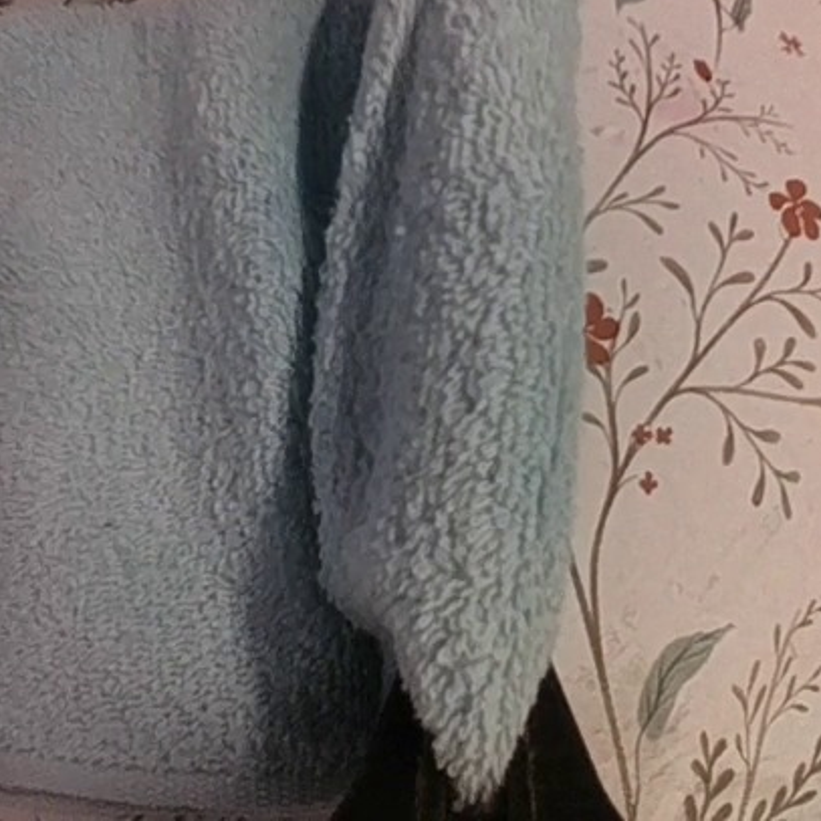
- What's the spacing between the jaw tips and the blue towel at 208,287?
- 7.3 centimeters
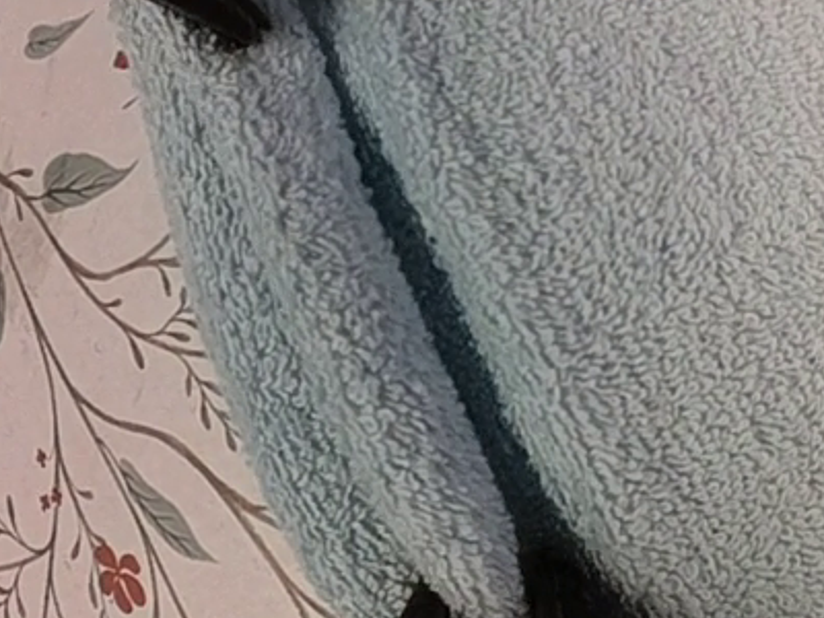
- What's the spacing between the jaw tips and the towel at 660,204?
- 6.0 centimeters
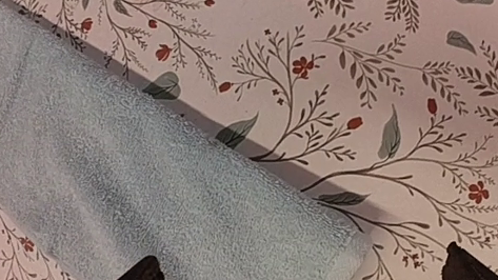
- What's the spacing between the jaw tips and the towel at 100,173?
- 18.7 centimeters
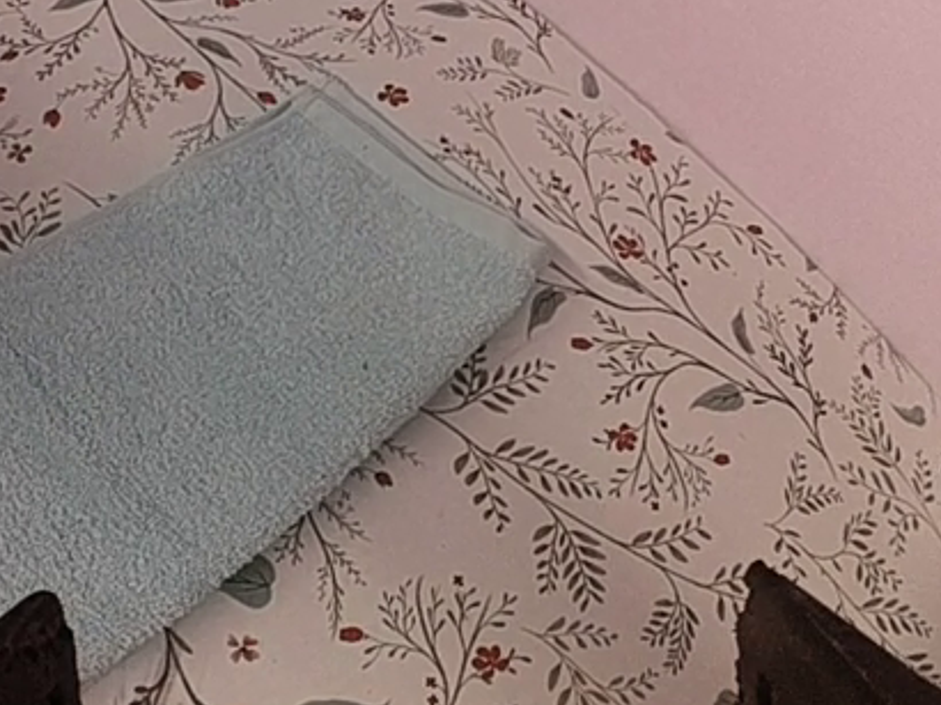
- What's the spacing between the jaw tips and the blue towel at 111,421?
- 21.2 centimeters
